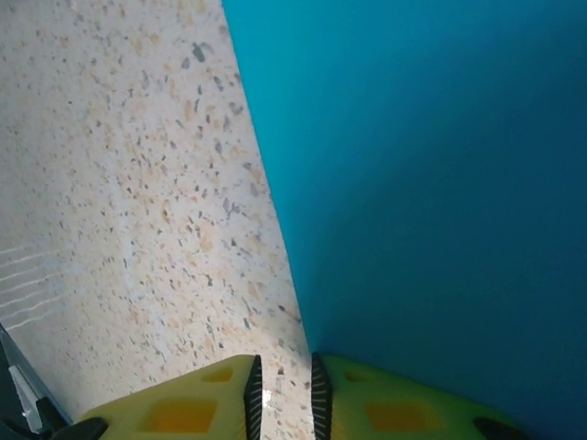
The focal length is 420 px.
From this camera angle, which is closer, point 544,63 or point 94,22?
point 544,63

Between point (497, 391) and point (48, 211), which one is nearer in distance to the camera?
point (497, 391)

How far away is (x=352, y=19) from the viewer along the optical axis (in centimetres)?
6.2

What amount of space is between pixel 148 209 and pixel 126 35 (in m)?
0.052

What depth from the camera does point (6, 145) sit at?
0.244 meters

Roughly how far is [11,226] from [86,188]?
0.603 ft

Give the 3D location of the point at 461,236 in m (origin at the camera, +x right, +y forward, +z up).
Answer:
(0.024, 0.059, -0.002)

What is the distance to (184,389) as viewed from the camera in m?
0.071

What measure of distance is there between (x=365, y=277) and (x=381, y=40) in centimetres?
3.9

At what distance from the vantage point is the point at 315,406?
87 millimetres

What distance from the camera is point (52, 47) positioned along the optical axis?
0.504 feet

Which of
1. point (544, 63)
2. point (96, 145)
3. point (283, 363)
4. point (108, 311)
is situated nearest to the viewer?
point (544, 63)

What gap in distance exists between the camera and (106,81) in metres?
0.130

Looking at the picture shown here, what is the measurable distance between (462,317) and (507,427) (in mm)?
17

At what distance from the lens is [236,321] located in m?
0.115

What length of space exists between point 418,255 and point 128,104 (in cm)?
10.0

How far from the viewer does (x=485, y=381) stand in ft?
0.205

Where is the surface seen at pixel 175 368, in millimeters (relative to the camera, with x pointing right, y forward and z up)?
(-45, 154, -56)

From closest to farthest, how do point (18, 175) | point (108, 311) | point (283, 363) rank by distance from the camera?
point (283, 363) → point (108, 311) → point (18, 175)

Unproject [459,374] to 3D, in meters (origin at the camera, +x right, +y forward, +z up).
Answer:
(0.026, 0.066, -0.025)

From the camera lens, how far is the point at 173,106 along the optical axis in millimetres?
107

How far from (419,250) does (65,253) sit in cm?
20.9
